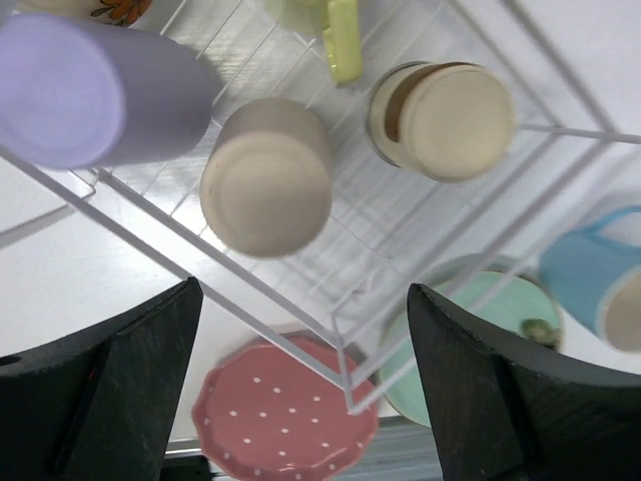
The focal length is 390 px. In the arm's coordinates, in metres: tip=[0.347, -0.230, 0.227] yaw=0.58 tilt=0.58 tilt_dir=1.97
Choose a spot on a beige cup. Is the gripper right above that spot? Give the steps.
Beige cup: at (265, 182)
Spot straight below the gripper: (297, 251)
Offset right in the image ≈ -0.014 m
Offset up in the image ≈ 0.033 m
Image right, in the arm's axes = (cos(yaw), sin(yaw)) = (cos(0.58), sin(0.58)) = (0.836, 0.548)
Image up, in the arm's axes = (-sin(yaw), cos(yaw)) = (-0.548, 0.836)
Move = offset right × image right + offset up × image up = -0.014 × (0.836, 0.548) + 0.033 × (-0.548, 0.836) = (-0.030, 0.020) m
Goal = tip + move = (0.347, -0.230) + (-0.030, 0.020) = (0.317, -0.210) m
Distance to move = √((-0.030)² + 0.020²) = 0.036 m
Lined up (within 0.02 m)? 0.036 ≥ 0.02, so no
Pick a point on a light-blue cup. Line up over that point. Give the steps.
Light-blue cup: at (591, 271)
Spot straight below the gripper: (297, 251)
Offset right in the image ≈ 0.250 m
Offset up in the image ≈ -0.058 m
Image right, in the arm's axes = (cos(yaw), sin(yaw)) = (cos(0.58), sin(0.58)) = (0.836, 0.548)
Image up, in the arm's axes = (-sin(yaw), cos(yaw)) = (-0.548, 0.836)
Move = offset right × image right + offset up × image up = 0.250 × (0.836, 0.548) + (-0.058) × (-0.548, 0.836) = (0.241, 0.089) m
Goal = tip + move = (0.347, -0.230) + (0.241, 0.089) = (0.588, -0.141) m
Distance to move = √(0.241² + 0.089²) = 0.257 m
Lined up before moving (within 0.02 m)? 0.257 ≥ 0.02, so no
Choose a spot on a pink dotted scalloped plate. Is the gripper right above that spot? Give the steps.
Pink dotted scalloped plate: at (272, 421)
Spot straight below the gripper: (297, 251)
Offset right in the image ≈ -0.021 m
Offset up in the image ≈ -0.259 m
Image right, in the arm's axes = (cos(yaw), sin(yaw)) = (cos(0.58), sin(0.58)) = (0.836, 0.548)
Image up, in the arm's axes = (-sin(yaw), cos(yaw)) = (-0.548, 0.836)
Move = offset right × image right + offset up × image up = -0.021 × (0.836, 0.548) + (-0.259) × (-0.548, 0.836) = (0.124, -0.228) m
Goal = tip + move = (0.347, -0.230) + (0.124, -0.228) = (0.471, -0.458) m
Distance to move = √(0.124² + (-0.228)²) = 0.260 m
Lined up (within 0.02 m)? 0.260 ≥ 0.02, so no
